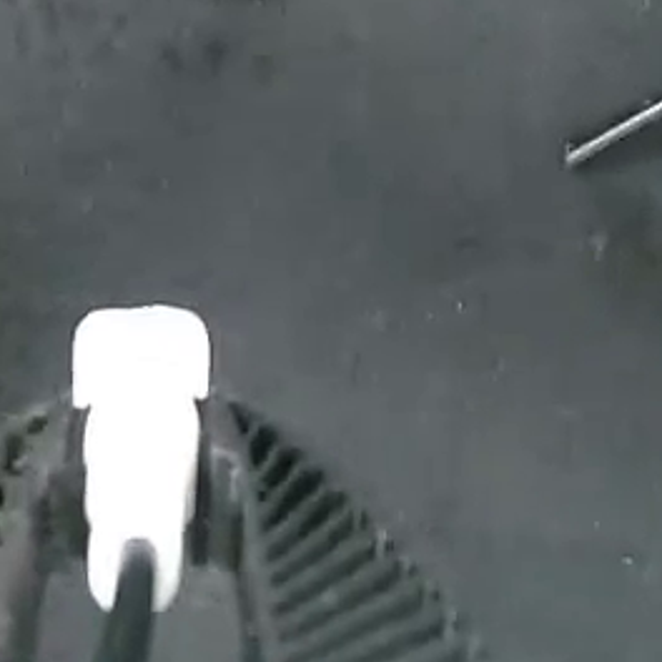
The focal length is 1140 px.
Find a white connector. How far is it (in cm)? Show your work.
Location: (139, 480)
Edge pixels: (84, 458), (196, 458)
Size in pixels = 196 - 84 = 112 px
True size: about 1.2 cm
Distance = focal length * true size / size in pixels = 1140 * 1.2 / 112 = 12.2 cm
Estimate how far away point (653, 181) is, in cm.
19.6
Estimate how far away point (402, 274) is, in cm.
19.5
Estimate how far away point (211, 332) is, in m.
0.19
